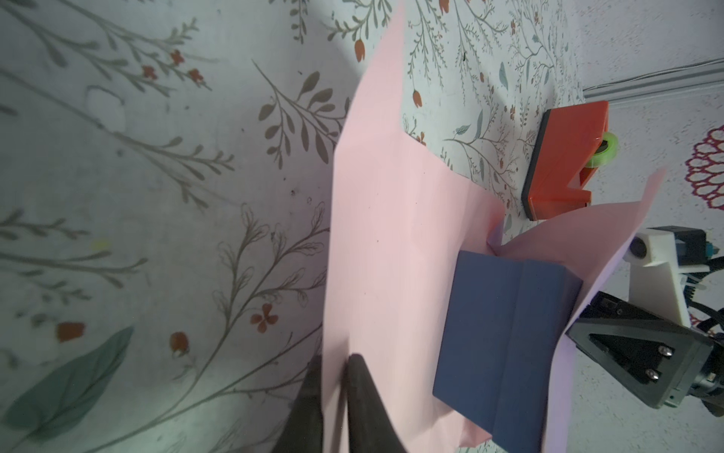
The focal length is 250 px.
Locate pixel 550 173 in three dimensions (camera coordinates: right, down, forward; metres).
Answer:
(0.282, -0.064, 0.338)

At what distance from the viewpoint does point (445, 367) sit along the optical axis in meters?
0.22

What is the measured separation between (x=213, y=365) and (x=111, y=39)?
0.11 metres

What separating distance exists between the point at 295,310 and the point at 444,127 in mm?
171

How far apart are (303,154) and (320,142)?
0.038ft

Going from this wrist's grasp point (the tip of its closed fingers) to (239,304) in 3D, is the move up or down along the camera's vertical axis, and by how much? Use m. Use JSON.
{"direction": "up", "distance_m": 0.019}

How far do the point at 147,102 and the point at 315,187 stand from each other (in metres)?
0.07

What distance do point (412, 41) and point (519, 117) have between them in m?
0.23

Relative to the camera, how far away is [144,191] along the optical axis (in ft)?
0.27

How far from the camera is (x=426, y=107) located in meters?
0.18

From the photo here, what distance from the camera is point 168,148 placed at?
0.282ft

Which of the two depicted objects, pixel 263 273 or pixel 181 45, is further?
pixel 263 273

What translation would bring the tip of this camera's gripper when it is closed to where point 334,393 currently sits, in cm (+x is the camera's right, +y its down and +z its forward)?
(-0.1, -0.3, -1.7)

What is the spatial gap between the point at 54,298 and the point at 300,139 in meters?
0.10

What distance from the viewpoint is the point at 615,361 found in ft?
0.72

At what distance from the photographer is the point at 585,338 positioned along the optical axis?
0.736ft

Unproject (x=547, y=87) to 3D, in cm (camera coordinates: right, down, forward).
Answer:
(31.9, -19.6, 38.8)

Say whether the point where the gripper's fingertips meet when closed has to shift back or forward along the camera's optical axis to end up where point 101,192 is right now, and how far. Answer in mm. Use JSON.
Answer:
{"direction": "back", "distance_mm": 18}

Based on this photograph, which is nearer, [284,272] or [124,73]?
[124,73]

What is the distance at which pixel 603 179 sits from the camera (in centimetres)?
63.3

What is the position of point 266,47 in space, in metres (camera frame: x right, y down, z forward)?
(-0.031, -0.068, 0.104)

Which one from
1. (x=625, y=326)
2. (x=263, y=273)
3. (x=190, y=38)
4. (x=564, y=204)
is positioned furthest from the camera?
(x=564, y=204)

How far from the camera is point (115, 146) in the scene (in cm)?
7.7

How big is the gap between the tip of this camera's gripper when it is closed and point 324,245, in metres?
0.06

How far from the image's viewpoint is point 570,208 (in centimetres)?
32.5

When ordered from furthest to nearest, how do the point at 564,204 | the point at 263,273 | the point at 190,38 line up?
the point at 564,204, the point at 263,273, the point at 190,38
